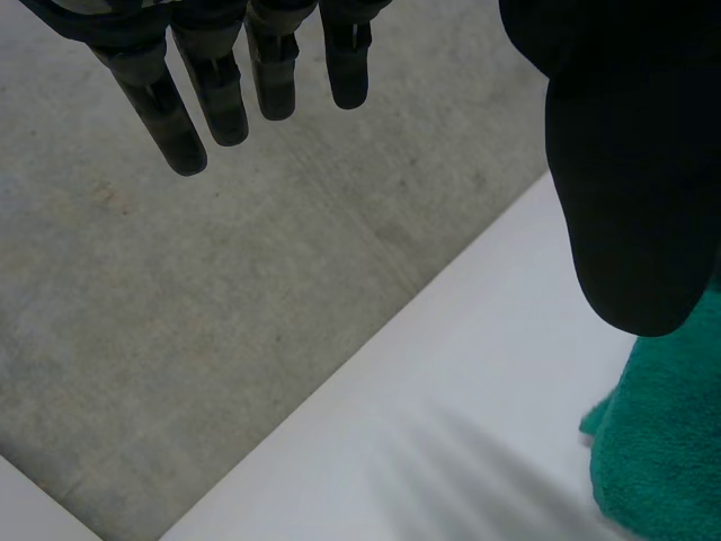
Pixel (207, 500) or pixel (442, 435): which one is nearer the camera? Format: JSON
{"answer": "pixel (442, 435)"}

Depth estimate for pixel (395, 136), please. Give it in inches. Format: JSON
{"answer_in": 27.8}

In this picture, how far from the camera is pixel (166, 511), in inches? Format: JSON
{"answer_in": 24.9}

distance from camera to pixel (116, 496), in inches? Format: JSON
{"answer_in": 24.2}

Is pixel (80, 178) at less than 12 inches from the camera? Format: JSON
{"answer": false}

